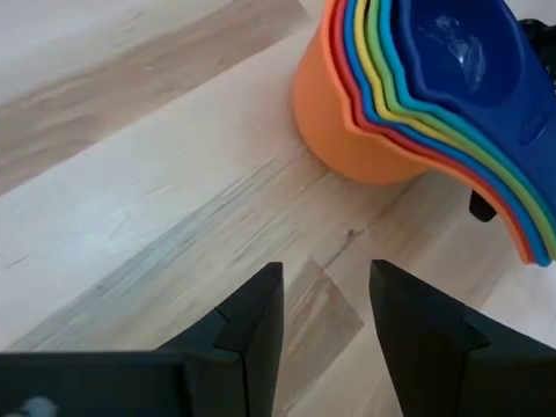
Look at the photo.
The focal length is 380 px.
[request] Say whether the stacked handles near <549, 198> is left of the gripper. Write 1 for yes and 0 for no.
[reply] 0
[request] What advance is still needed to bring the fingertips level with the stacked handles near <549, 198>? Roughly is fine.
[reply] roughly 4 centimetres
